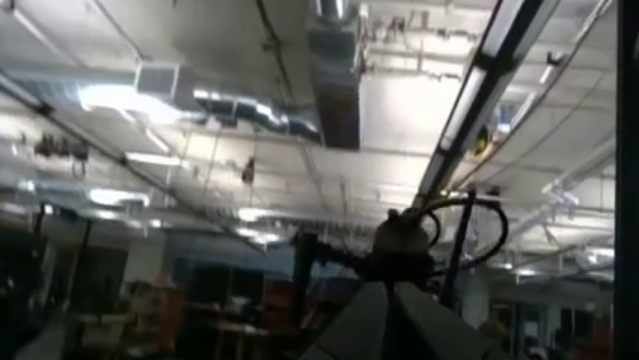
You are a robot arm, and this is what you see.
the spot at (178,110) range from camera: 3.76 metres
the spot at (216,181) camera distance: 5.33 metres
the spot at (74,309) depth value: 4.73 metres
